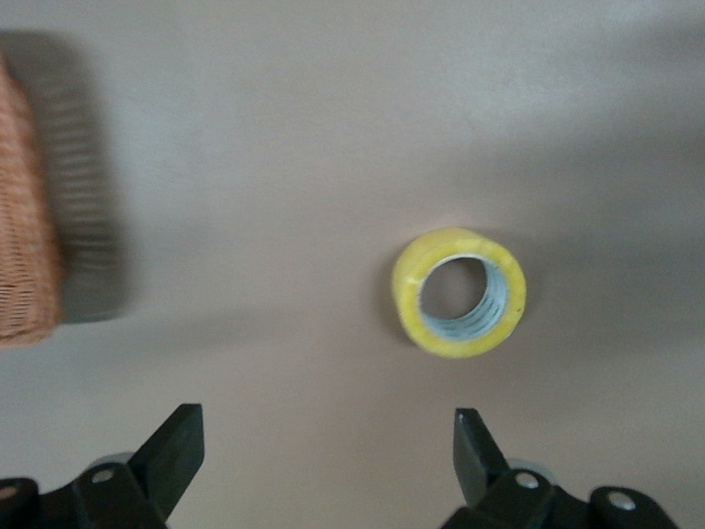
How far should I advance the hand so its fingertips are level with the tape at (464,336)?
roughly 22.3 centimeters
Along the tool's pointing axis, how far past the tip is the woven orange tray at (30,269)?
roughly 16.3 centimeters
So is the woven orange tray left of the fingers, or right of them?
left
